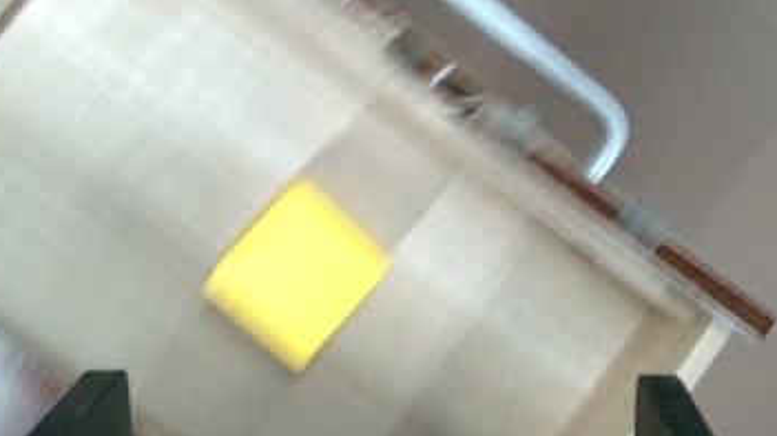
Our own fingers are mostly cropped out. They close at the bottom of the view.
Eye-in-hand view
> Distance of the block at [297, 271] from the lens? (in meters) Answer in a sentence.
It's roughly 0.322 m from the lens.
> Robot, how far forward along the gripper's axis is the tray at [52, 153] from your fingertips? (in meters) Tell me briefly.
Around 0.164 m forward.
> How far to the left or right of where the gripper is pointing is the tray at [52, 153]? (in meters) Tell me briefly.
For the tray at [52, 153]: 0.136 m left.
